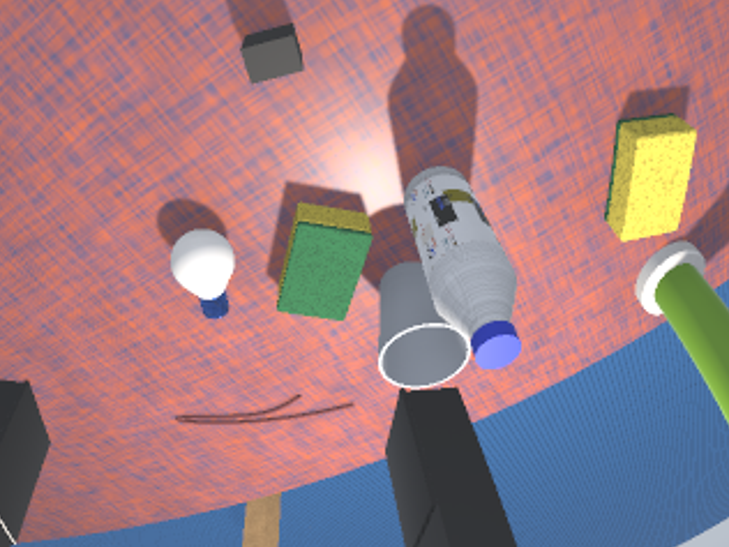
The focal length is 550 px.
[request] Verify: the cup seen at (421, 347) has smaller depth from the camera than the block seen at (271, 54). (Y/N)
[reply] N
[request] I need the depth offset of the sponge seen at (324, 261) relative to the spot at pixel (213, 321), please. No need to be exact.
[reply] around -8 centimeters
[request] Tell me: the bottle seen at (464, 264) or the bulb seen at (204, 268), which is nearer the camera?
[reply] the bottle
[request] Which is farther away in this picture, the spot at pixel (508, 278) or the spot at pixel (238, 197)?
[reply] the spot at pixel (238, 197)
